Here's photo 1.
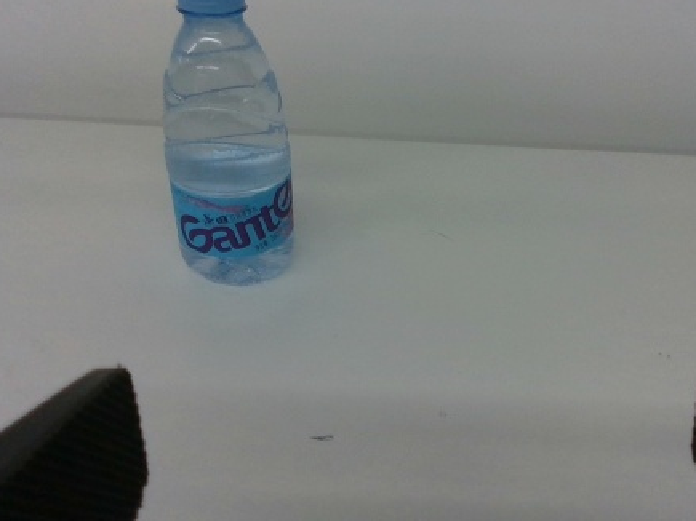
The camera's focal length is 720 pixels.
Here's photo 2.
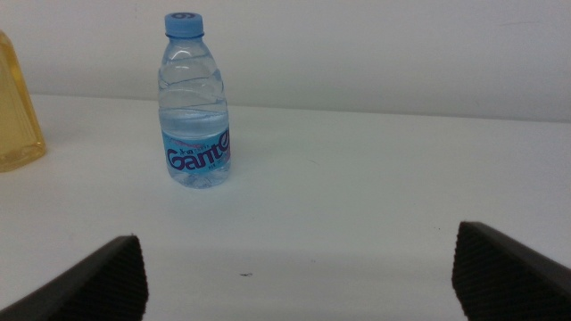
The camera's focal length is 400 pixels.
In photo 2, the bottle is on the left.
